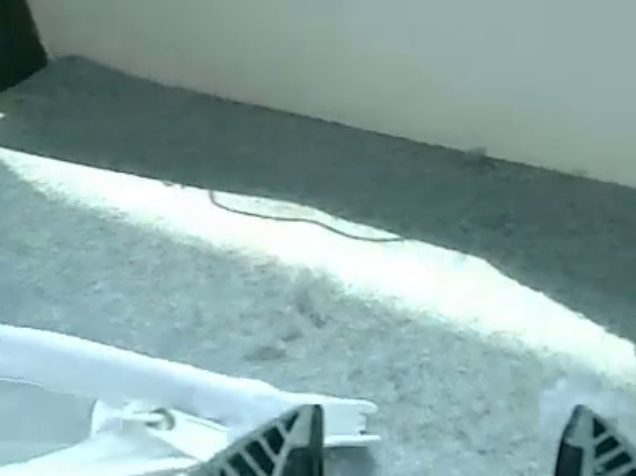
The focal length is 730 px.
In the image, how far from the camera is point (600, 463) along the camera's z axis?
104 millimetres

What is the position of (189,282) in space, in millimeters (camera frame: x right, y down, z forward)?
(-78, 28, 459)

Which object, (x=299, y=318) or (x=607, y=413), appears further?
(x=299, y=318)

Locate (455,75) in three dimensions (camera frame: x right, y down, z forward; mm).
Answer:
(92, -108, 495)

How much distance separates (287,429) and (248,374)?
0.912 feet

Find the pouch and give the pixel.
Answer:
[31,403]

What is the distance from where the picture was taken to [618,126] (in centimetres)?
44.5

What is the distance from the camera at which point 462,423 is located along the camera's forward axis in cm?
34.7

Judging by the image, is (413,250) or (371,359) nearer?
(371,359)

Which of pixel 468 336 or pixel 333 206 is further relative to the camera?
pixel 333 206

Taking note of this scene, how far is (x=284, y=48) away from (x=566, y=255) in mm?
275

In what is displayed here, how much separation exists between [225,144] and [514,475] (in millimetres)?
350

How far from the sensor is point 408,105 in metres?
0.533

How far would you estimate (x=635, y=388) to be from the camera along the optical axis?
1.130 feet

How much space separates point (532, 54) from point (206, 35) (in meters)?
0.279

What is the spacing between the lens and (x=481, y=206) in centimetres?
47.0

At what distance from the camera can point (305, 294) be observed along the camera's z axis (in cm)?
43.4

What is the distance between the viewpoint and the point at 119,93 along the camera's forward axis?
0.667 meters
